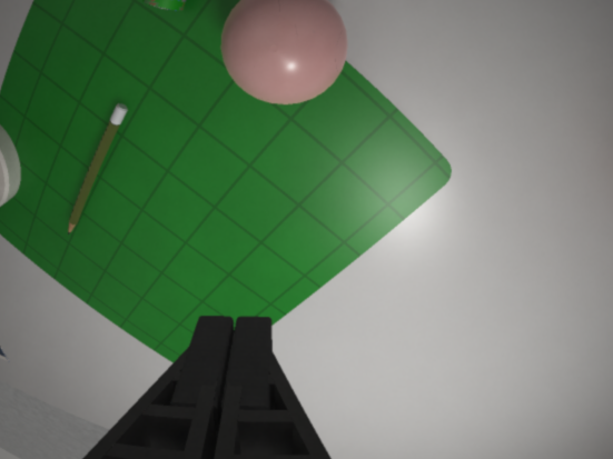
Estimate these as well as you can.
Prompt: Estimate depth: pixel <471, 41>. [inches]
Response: It's 8 inches away.

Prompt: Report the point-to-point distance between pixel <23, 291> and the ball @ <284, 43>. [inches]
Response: About 16 inches.

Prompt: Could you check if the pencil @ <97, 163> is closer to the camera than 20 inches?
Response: Yes

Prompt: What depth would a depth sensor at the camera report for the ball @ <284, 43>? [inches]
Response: Approximately 6 inches.

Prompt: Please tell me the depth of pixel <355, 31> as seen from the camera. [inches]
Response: Around 8 inches.

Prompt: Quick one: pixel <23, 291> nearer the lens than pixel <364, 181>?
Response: No

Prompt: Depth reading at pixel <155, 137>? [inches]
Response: It's about 10 inches away.

